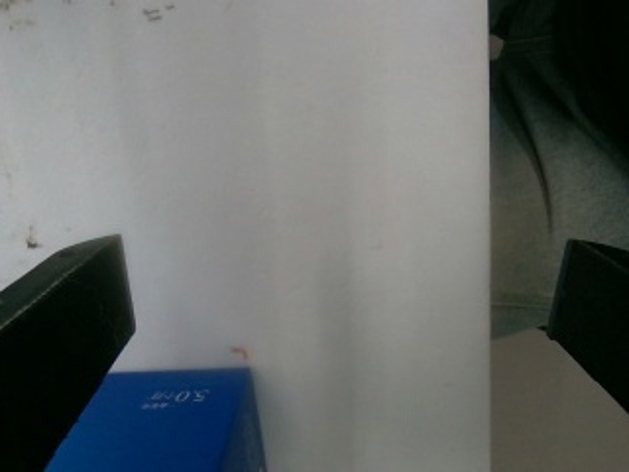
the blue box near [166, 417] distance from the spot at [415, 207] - 0.17 metres.
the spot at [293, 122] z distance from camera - 0.22 metres.
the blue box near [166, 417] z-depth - 0.21 metres.
